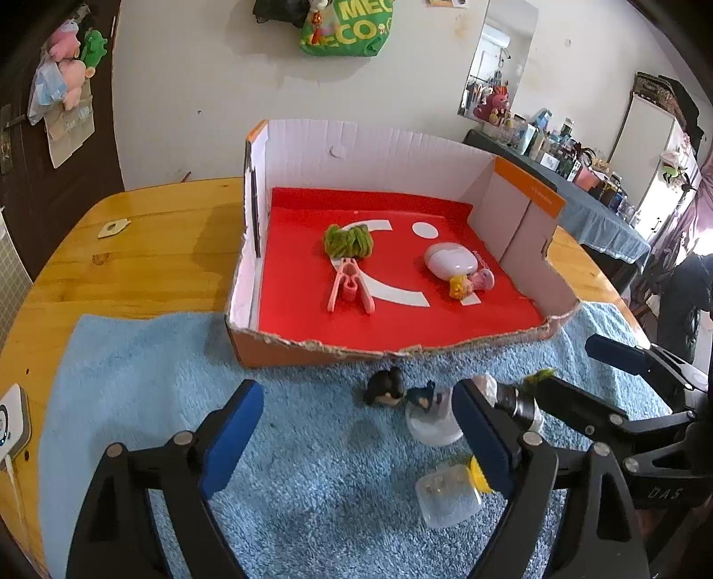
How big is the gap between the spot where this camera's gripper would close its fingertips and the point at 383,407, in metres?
0.046

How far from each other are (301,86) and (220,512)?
1326mm

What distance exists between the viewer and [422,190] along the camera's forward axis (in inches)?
12.02

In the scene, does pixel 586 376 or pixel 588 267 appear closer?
pixel 586 376

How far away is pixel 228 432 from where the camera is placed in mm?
77

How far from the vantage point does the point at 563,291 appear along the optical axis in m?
0.206

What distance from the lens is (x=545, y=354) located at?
0.210 metres

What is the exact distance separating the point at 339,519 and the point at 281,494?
0.033 m

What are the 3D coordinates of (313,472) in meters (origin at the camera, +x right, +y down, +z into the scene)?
(-0.024, 0.089, 0.128)

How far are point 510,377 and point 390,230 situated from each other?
19.8cm

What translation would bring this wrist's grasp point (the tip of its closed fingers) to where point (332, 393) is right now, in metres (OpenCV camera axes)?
(-0.015, 0.018, 0.033)

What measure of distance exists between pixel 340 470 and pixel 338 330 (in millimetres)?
94

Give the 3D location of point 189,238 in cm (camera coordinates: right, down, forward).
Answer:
(-18.1, -7.6, 24.9)

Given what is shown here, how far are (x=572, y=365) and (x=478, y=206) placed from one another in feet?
0.767

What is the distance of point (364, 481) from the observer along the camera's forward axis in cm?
13.0

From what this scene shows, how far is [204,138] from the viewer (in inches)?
37.56

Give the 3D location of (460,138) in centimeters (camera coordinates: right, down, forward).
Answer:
(52.9, -87.4, 113.4)

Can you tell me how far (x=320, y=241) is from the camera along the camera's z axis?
0.261 metres

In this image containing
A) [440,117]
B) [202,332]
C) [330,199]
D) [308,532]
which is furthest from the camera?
[440,117]

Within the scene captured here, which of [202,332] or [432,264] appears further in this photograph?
[432,264]

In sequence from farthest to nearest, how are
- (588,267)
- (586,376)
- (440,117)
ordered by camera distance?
(440,117)
(588,267)
(586,376)

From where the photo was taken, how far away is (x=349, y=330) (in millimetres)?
192

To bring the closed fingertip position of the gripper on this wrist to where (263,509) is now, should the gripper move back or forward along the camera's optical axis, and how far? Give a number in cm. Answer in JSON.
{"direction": "back", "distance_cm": 2.2}

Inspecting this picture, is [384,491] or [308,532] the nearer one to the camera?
[308,532]

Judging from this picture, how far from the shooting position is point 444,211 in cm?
32.9

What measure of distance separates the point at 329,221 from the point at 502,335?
0.214 m

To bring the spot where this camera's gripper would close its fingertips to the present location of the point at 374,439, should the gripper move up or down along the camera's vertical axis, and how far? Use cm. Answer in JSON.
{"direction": "down", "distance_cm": 4.2}
